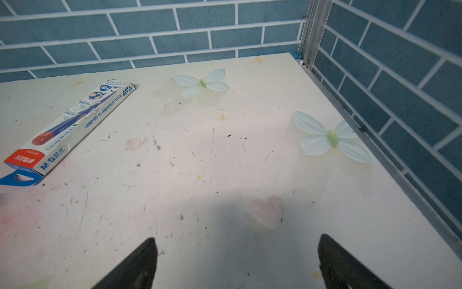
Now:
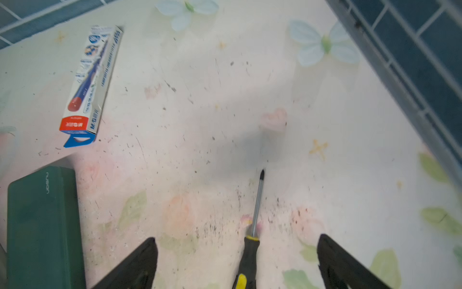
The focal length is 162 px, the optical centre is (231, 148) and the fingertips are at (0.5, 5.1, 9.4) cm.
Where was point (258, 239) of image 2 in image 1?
out of view
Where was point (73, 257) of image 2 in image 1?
out of view
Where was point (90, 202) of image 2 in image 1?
out of view
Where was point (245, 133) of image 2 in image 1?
[225, 220]
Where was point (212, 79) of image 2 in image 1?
[203, 146]
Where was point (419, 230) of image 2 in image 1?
out of view
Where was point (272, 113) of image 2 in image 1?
[265, 201]
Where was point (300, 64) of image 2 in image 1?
[303, 152]
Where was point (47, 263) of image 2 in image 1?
out of view
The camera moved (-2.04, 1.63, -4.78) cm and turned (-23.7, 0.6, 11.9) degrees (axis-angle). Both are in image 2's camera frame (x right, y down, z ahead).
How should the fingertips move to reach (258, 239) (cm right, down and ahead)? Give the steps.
Same point in image 1: out of view, so can't triangulate
Depth by eye ~ 18.5 cm
Right of the camera ~ 3.1 cm
Down from the camera ~ 9.7 cm
Offset = (right, down, depth) - fingertips = (3.1, 9.7, 18.5) - (0.5, 5.1, 9.4) = (2.6, 4.6, 9.1) cm
Is that point where the fingertips would close? no
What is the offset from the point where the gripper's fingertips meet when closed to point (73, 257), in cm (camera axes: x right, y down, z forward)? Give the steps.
Same point in image 1: out of view, so can't triangulate
Depth by eye ~ 19.5 cm
Right of the camera ~ -19.1 cm
Down from the camera ~ 12.3 cm
Offset = (right, down, depth) - fingertips = (-19.1, 12.3, 19.5) - (0.5, 5.1, 9.4) = (-19.6, 7.2, 10.1) cm
Is that point where the fingertips would close? no
